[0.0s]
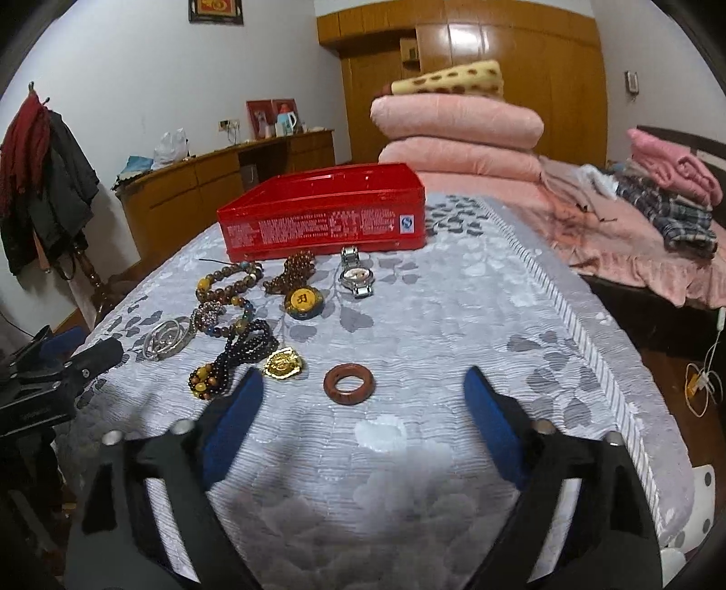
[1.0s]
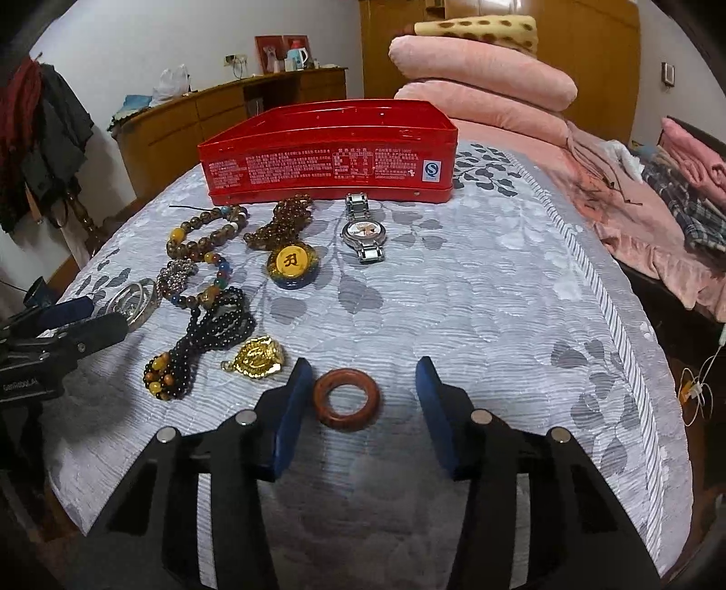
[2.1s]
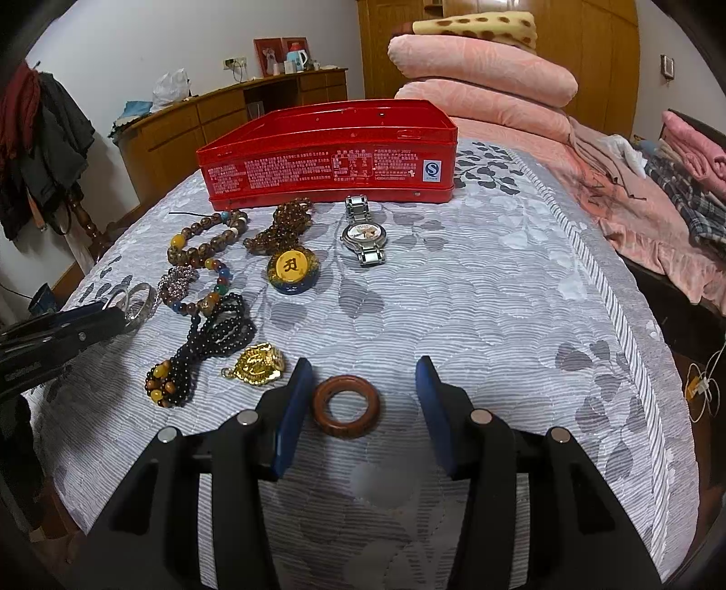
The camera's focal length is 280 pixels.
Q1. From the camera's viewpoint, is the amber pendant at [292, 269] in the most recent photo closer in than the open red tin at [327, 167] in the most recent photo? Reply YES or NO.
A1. YES

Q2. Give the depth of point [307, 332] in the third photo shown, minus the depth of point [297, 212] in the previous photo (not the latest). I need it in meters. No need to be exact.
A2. -0.07 m

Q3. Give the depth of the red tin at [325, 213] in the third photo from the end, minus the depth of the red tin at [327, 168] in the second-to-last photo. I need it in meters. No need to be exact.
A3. 0.07 m

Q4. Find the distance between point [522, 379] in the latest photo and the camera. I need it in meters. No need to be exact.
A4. 0.11 m

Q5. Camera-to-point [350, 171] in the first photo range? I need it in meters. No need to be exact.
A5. 0.46 m

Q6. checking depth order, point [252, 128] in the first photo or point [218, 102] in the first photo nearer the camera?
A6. point [218, 102] in the first photo

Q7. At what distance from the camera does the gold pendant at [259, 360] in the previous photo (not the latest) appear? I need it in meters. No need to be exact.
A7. 0.12 m

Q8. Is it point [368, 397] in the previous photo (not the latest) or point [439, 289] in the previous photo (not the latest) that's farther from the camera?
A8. point [439, 289] in the previous photo (not the latest)

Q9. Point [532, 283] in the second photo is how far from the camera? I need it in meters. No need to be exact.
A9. 0.16 m

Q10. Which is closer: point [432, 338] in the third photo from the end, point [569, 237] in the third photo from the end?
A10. point [432, 338] in the third photo from the end

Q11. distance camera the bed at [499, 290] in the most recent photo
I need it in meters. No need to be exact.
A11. 0.15 m

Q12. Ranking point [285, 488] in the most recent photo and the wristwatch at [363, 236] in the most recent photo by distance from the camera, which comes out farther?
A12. the wristwatch at [363, 236] in the most recent photo

